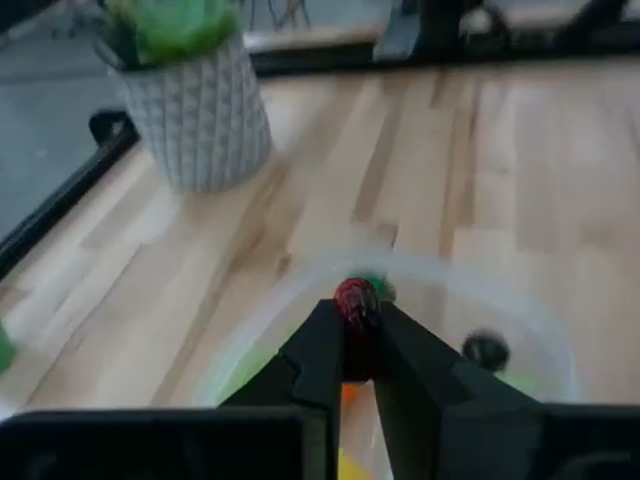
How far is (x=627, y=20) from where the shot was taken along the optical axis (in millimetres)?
506

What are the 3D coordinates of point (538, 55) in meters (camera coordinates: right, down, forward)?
(0.264, -0.224, 0.524)

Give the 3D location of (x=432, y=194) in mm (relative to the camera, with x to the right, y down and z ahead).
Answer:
(104, -43, 403)

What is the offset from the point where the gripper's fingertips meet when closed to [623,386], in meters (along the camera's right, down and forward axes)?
(0.165, 0.064, 0.137)

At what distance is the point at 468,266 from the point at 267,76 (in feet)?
1.49

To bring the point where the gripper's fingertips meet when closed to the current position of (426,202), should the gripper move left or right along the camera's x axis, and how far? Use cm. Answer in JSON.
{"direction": "right", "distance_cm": 8.8}

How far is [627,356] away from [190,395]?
28.7 centimetres

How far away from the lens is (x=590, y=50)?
0.50m

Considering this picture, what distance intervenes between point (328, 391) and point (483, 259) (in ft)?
0.99

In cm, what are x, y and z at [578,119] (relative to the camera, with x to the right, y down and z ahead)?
(26.7, -12.5, 44.7)

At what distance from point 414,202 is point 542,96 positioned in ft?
0.74

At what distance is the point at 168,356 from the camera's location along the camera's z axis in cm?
33.8

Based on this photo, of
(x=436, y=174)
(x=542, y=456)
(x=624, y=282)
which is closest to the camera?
(x=542, y=456)

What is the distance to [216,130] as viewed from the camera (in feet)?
1.40

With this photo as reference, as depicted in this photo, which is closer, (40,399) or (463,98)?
(40,399)

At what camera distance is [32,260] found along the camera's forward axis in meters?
0.46

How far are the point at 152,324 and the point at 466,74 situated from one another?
1.563 ft

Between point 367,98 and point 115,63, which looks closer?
point 115,63

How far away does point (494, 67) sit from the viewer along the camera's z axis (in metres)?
0.56

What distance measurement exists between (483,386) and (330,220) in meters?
0.35

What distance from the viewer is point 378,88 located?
576mm

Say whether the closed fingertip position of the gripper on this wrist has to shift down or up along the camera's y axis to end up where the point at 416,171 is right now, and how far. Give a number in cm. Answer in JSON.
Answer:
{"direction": "up", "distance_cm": 8.8}

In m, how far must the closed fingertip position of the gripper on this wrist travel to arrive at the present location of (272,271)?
0.28

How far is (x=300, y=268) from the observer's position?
14.91 inches

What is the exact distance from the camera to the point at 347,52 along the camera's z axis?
610 millimetres

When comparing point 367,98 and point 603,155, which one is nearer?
point 603,155

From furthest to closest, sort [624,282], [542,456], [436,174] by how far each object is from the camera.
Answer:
[436,174] → [624,282] → [542,456]
